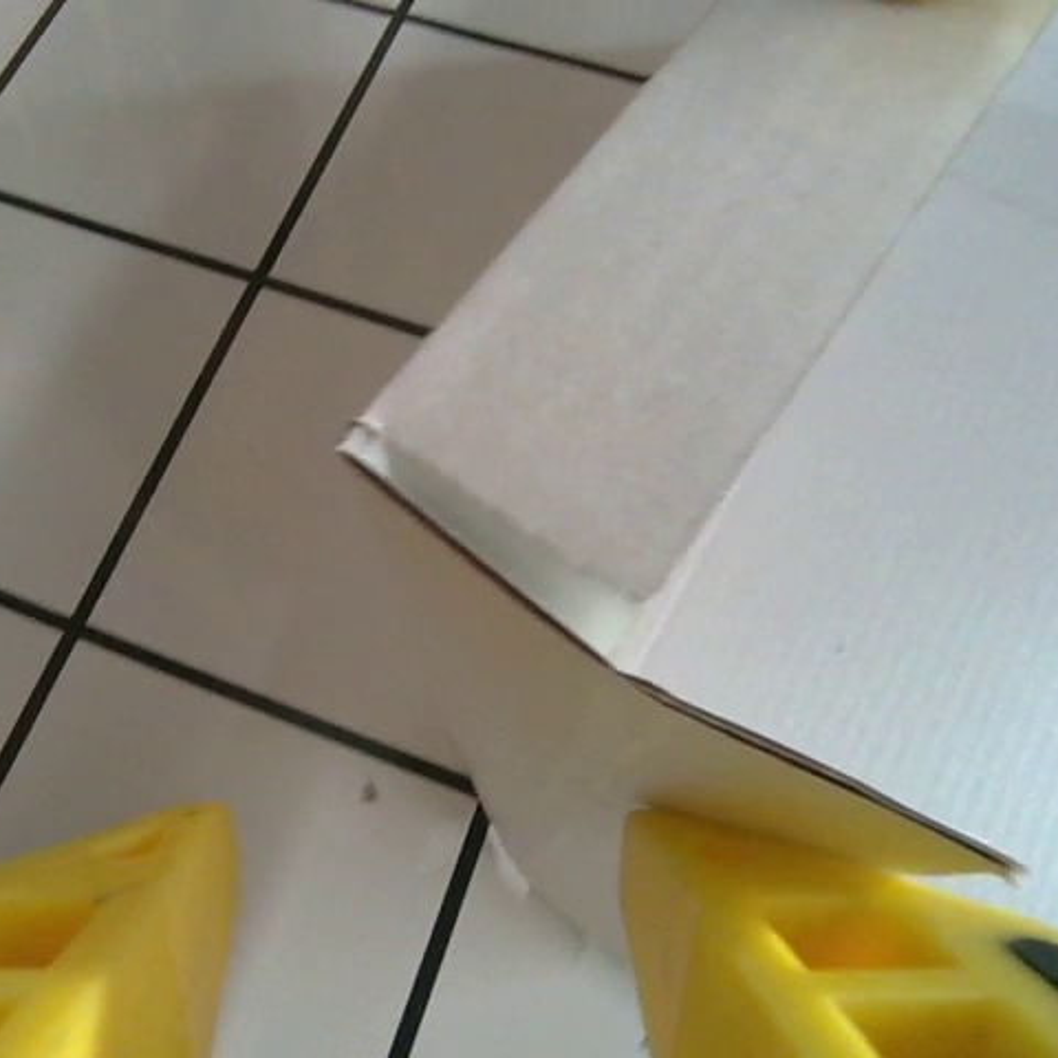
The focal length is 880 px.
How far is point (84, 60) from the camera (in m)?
0.255
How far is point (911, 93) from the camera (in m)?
0.079
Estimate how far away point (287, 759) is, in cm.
18.7
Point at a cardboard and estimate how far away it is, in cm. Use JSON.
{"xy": [602, 430], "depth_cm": 6.9}
